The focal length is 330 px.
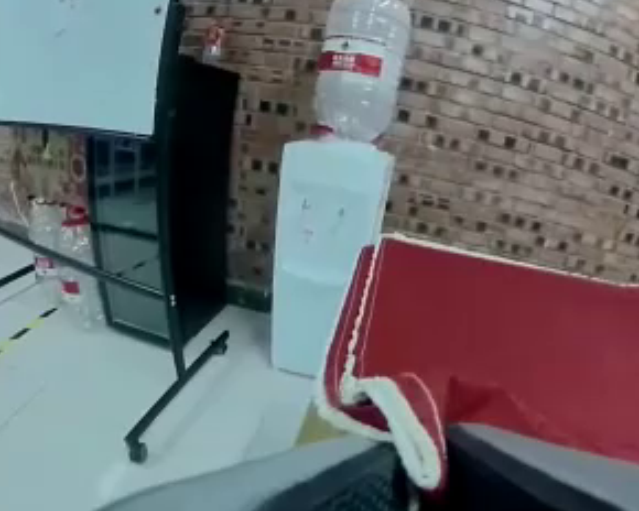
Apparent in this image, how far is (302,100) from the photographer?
4.207 ft

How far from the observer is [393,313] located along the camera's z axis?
0.362m

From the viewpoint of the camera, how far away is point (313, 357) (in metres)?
1.219

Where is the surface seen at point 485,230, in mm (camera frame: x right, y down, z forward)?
(670, -111, 1243)

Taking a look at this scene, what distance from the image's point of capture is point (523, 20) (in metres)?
0.928

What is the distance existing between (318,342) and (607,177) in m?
1.331

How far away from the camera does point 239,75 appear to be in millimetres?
1308

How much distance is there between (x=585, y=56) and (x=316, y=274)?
1293 millimetres

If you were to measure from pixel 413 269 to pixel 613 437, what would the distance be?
340 mm

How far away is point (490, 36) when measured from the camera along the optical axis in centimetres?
99.0

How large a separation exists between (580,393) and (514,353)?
0.081 m

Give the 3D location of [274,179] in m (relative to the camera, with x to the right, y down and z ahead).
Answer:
(-0.193, -0.315, 1.430)

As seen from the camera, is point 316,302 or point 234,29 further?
point 234,29

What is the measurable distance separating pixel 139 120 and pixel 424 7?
1003 millimetres

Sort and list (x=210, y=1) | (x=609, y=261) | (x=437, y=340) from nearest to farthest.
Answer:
(x=437, y=340) → (x=609, y=261) → (x=210, y=1)

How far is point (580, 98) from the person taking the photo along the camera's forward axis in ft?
3.102

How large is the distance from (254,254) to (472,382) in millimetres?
1395

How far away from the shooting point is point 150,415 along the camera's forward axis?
954mm

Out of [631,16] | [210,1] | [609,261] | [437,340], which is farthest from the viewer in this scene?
[210,1]

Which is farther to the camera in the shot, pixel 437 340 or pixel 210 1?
pixel 210 1

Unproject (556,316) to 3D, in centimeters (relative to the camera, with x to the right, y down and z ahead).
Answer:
(32.1, 8.5, 37.5)

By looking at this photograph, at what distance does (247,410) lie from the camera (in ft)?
3.664

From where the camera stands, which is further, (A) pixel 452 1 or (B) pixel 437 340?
(A) pixel 452 1
